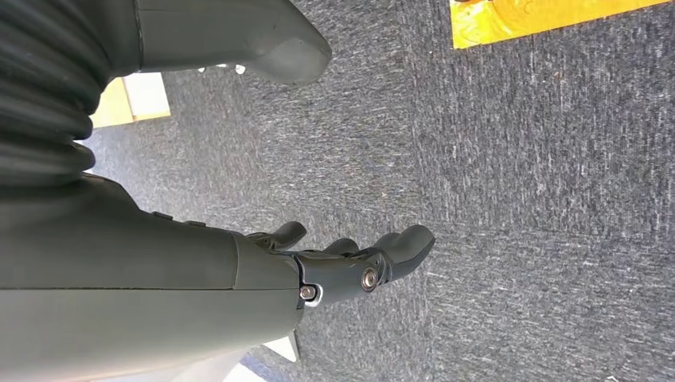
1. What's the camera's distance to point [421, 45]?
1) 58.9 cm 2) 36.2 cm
1)
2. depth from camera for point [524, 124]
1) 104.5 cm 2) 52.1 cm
2)
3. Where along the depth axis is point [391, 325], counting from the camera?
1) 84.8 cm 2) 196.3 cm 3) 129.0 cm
1)
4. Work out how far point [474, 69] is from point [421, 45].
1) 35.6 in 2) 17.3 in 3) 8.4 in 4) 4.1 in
4)
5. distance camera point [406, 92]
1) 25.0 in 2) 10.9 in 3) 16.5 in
1)
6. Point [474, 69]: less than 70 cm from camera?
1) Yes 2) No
1)
